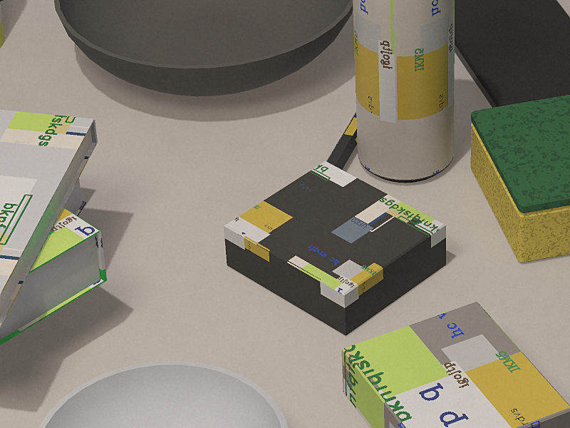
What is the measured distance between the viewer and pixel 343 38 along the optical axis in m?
1.271

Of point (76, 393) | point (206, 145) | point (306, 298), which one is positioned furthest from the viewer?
point (206, 145)

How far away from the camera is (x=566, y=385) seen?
1.014m

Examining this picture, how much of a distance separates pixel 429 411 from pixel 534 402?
4.8 centimetres

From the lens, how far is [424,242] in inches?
42.02

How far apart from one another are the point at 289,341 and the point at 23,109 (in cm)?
26.4

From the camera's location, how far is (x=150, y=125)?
1.206m

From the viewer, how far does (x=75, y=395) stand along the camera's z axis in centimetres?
98.5

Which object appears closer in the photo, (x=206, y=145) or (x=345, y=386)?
(x=345, y=386)

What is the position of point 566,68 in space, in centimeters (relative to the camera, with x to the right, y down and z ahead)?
(16.2, -8.4, 121.8)

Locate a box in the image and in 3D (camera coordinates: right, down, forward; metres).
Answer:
(335, 247), at (0.026, 0.017, 1.064)

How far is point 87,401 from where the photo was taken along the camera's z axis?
0.990 metres

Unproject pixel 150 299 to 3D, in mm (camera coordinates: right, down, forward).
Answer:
(-69, 44, 1081)

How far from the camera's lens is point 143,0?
1.293 metres

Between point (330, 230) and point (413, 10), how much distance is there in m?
0.120

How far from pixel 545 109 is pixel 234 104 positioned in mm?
190

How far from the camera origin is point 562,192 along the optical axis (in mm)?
1072

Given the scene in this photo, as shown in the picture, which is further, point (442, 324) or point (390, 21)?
point (390, 21)
